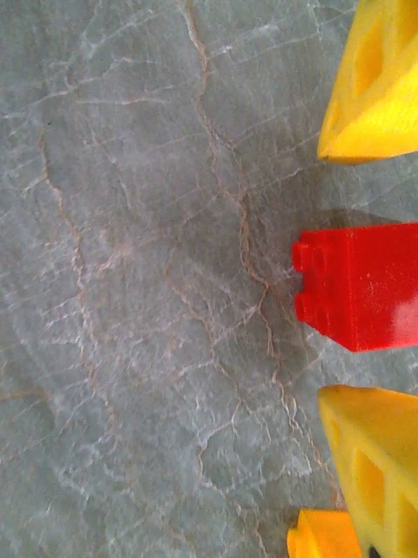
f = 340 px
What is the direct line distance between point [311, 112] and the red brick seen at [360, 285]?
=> About 0.061m.
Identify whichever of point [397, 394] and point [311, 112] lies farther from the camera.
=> Point [311, 112].
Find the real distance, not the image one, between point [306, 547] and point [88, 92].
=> About 0.161m.
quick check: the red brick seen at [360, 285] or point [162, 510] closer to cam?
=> The red brick seen at [360, 285].
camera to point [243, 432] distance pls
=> About 0.118m.
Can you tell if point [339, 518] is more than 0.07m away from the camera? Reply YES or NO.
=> YES.
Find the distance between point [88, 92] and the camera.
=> About 0.103m.
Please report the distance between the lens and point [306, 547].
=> About 0.112m.
